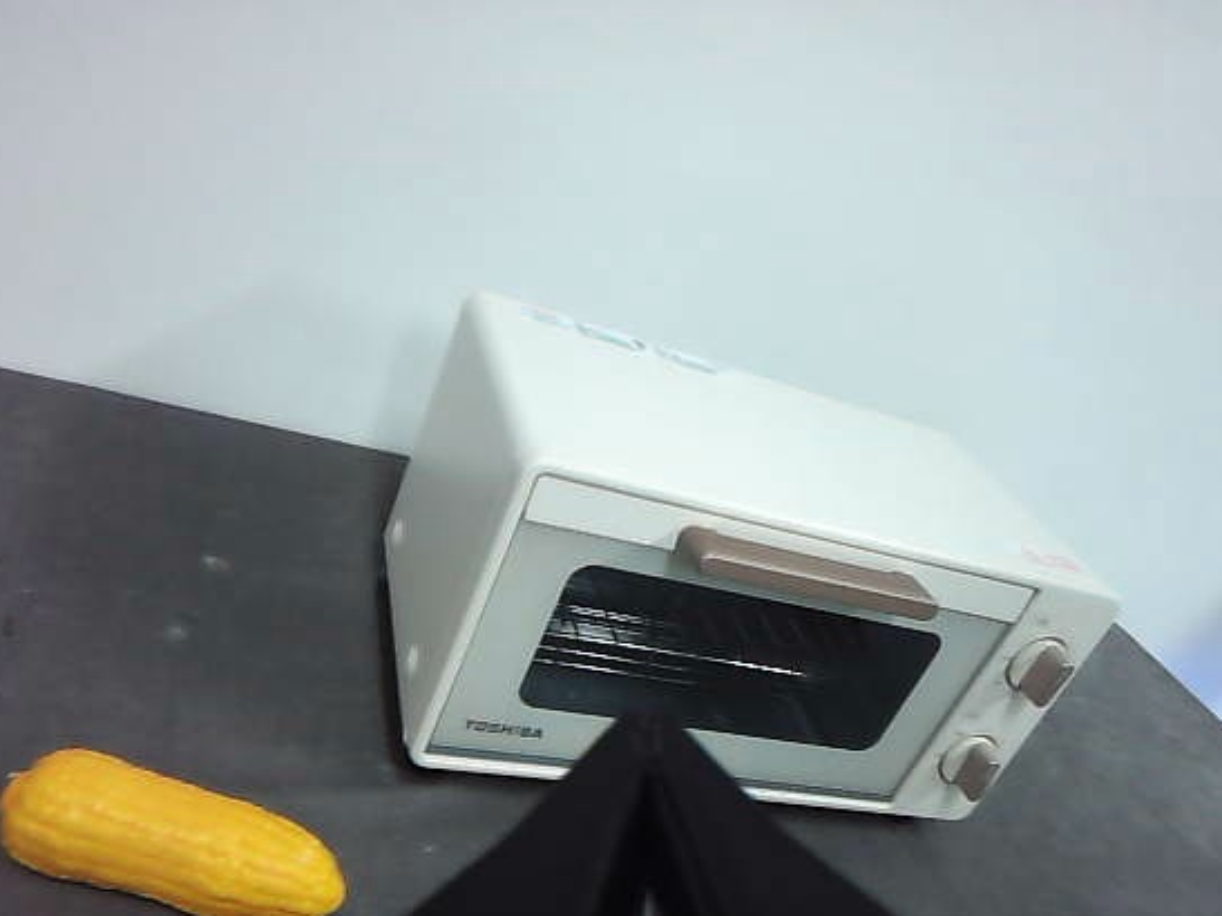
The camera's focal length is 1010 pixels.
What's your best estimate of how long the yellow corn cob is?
13cm.
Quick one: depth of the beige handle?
The camera is 44cm from the beige handle.
